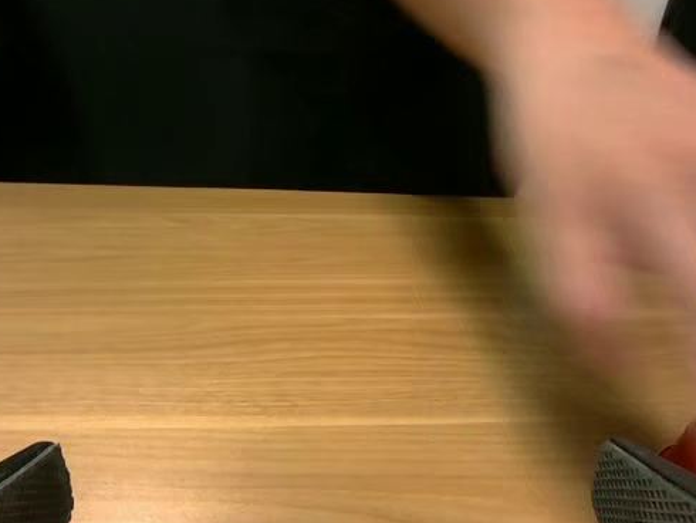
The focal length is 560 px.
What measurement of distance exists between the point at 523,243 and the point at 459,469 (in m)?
0.30

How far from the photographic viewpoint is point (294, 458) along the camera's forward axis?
0.29 meters

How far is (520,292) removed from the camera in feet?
1.51

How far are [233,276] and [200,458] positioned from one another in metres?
0.19

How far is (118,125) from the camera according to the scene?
0.62 meters

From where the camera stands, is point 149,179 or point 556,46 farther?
point 149,179

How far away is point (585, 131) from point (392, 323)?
215 mm

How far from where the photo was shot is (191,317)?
0.39 metres

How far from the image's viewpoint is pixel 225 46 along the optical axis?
1.936 ft

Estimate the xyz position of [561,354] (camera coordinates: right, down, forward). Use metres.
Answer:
(0.148, 0.065, 0.390)

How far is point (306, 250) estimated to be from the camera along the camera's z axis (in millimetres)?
496

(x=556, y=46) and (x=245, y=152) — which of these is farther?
(x=245, y=152)

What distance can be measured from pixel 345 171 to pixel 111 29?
293mm

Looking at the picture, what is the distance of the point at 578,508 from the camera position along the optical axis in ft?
0.91

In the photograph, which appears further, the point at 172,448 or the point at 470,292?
the point at 470,292

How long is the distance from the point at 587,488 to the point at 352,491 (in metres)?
0.12

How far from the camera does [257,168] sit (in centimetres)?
65.5

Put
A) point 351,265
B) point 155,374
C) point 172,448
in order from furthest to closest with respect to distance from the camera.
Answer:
point 351,265 → point 155,374 → point 172,448

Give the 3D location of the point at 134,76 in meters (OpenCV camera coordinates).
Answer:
(-0.232, -0.200, 0.597)

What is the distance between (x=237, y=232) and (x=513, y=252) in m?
0.26

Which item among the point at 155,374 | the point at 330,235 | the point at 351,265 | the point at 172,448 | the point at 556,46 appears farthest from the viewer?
the point at 330,235

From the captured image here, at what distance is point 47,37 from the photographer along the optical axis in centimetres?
57.3

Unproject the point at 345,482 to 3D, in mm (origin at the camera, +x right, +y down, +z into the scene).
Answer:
(-1, 112, 278)
